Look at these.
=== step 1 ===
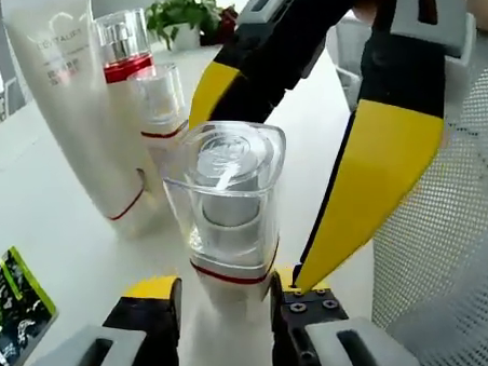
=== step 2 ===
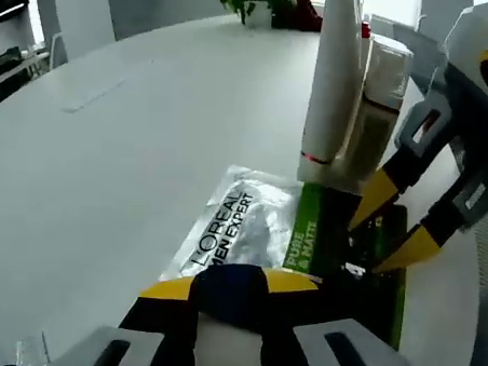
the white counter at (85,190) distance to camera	7 inches.
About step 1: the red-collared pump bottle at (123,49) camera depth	5 inches.
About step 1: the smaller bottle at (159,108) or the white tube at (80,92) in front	The white tube.
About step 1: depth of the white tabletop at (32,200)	8 inches.
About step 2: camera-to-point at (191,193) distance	7 inches.
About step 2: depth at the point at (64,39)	59 inches.
